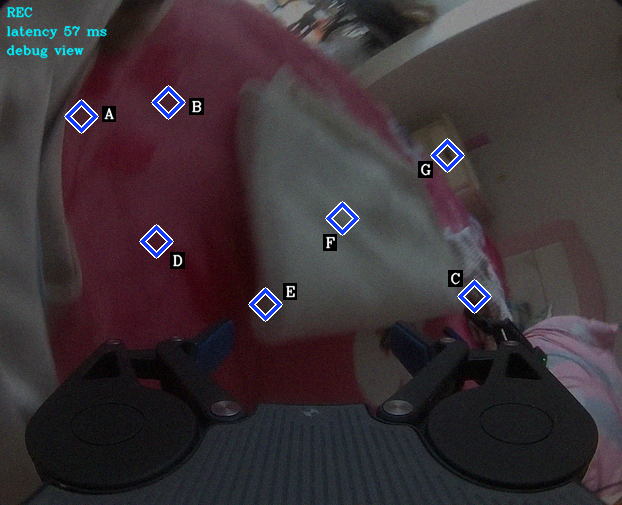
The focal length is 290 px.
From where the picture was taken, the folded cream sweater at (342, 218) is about 242 mm away.
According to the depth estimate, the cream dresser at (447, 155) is 1361 mm from the camera.
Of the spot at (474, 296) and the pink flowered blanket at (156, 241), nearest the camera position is the pink flowered blanket at (156, 241).
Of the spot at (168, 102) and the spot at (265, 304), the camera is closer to the spot at (265, 304).
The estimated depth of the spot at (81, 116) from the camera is 140 mm.
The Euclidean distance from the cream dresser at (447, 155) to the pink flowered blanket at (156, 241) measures 1536 mm.
